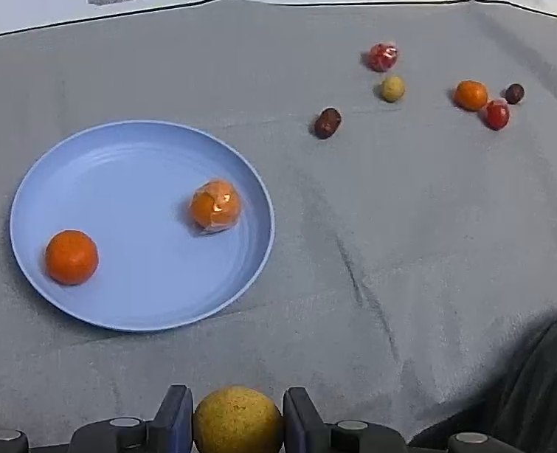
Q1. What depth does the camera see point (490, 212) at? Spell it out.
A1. fifty centimetres

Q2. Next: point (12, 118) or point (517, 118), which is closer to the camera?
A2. point (12, 118)

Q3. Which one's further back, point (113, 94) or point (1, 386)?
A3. point (113, 94)

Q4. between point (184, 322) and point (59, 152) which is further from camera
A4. point (59, 152)

